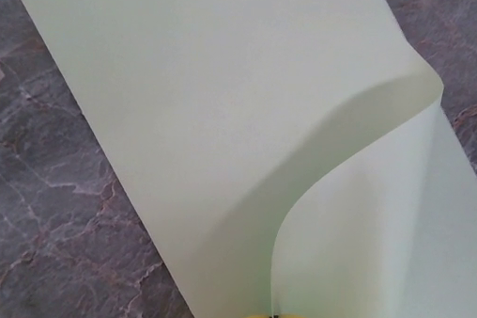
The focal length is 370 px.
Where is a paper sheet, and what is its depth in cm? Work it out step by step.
Pixel: (232, 90)
Opposite edges: (160, 253), (438, 101)
Size in the image = √((438 - 160)² + (253 - 101)²) = 317 px
Actual size ≈ 9.4 cm
Depth = focal length × actual size / size in the image = 370 × 9.4 / 317 = 11.0 cm
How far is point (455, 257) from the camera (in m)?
0.112
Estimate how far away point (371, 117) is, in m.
0.110
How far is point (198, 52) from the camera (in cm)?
10.1
